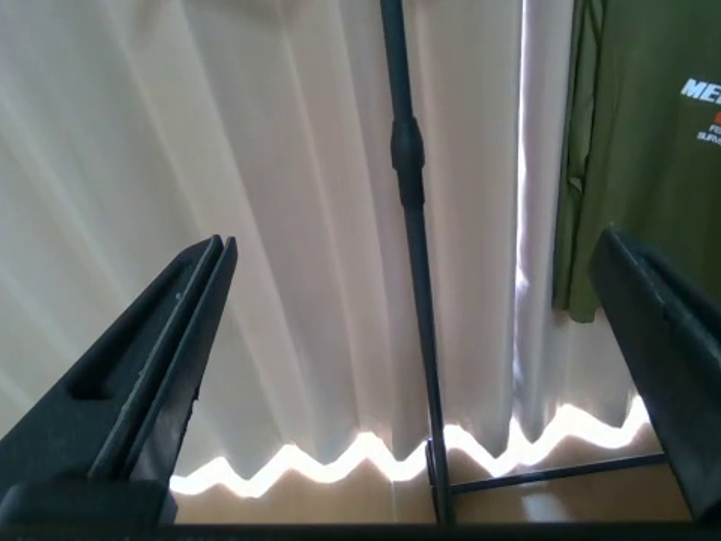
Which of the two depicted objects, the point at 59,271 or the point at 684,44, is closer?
the point at 684,44

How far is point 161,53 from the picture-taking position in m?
0.600

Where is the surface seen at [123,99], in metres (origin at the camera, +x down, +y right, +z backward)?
(-0.228, -0.316, -0.650)

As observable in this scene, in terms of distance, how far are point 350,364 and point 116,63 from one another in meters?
0.647

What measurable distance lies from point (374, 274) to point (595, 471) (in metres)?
0.680

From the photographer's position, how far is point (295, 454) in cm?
115.9

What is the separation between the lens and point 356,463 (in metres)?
1.136

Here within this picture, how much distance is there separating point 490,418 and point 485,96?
707 millimetres

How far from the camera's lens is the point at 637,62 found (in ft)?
1.818

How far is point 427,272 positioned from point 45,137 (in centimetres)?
53.6

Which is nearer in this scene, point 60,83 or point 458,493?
point 60,83

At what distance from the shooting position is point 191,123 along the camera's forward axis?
25.77 inches

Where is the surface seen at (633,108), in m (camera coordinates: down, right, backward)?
(-0.200, 0.336, -0.583)

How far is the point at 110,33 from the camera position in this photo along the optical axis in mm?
596

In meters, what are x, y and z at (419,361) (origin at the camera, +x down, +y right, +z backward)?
(0.178, 0.115, -0.950)

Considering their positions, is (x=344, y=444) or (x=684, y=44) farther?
(x=344, y=444)

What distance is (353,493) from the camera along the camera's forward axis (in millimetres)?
1089

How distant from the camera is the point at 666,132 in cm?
57.4

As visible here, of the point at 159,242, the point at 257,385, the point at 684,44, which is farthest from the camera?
the point at 257,385

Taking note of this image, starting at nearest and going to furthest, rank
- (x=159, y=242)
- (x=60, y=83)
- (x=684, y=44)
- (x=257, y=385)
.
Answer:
(x=684, y=44) < (x=60, y=83) < (x=159, y=242) < (x=257, y=385)

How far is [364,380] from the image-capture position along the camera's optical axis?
1005mm

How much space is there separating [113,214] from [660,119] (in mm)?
757

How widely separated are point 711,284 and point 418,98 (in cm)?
46.6
